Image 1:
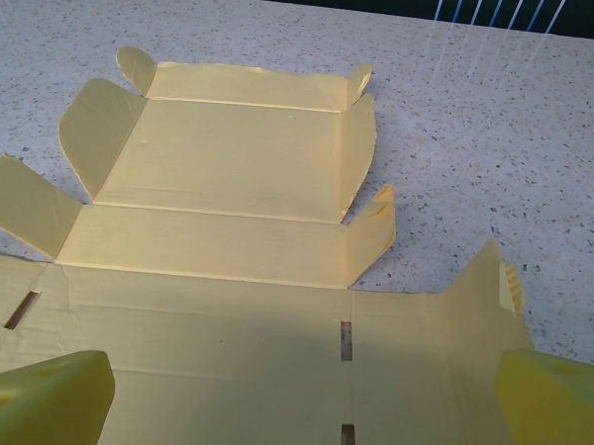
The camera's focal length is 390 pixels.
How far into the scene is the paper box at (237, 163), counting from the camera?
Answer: Around 24.2 cm.
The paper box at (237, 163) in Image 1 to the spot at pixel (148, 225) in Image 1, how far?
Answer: Around 6.6 cm.
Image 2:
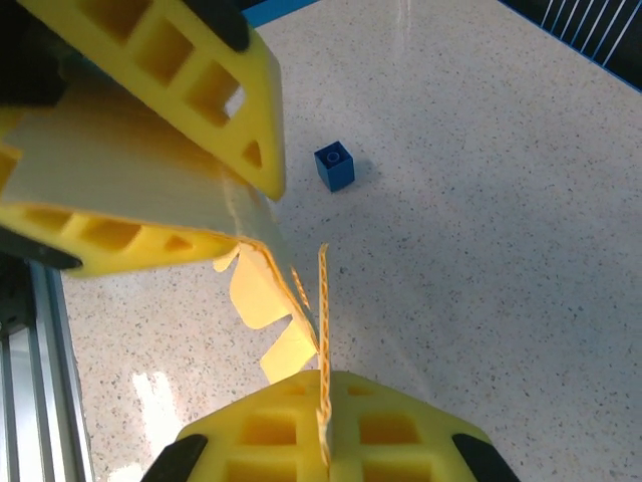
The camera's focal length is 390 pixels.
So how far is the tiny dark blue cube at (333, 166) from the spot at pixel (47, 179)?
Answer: Around 35.4 cm.
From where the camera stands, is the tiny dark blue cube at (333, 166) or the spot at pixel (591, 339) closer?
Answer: The spot at pixel (591, 339).
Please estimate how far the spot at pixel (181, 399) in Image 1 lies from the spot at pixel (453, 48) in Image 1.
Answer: Around 34.9 cm.
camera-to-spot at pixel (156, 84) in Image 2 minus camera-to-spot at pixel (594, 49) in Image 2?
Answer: Around -43.7 cm.
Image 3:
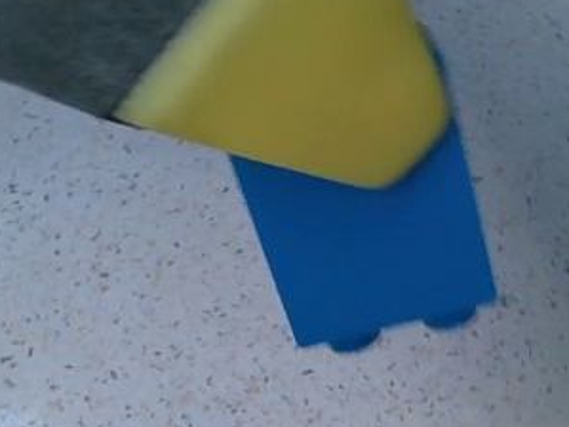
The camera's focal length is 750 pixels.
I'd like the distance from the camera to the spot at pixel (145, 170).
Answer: Around 37.1 cm.
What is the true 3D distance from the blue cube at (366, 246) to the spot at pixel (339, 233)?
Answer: Around 0.4 cm.
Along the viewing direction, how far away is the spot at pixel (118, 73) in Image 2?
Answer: Around 7.5 cm.
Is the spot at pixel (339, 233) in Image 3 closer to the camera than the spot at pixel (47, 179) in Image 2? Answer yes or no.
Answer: No.
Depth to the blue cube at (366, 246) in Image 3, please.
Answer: Around 10.3 cm.
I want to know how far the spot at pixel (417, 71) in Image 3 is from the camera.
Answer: Around 8.9 cm.
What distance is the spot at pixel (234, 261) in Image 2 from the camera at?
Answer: Around 42.2 cm.
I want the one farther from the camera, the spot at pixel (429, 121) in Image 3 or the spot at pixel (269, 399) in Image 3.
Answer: The spot at pixel (269, 399) in Image 3.
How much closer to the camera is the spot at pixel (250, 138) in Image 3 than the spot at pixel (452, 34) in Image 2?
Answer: 48.0 cm.
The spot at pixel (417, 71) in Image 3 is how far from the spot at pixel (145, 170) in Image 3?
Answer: Around 29.3 cm.
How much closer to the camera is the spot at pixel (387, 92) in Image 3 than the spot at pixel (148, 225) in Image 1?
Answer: 12.1 cm.
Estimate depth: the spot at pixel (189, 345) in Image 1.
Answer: Around 16.9 cm.
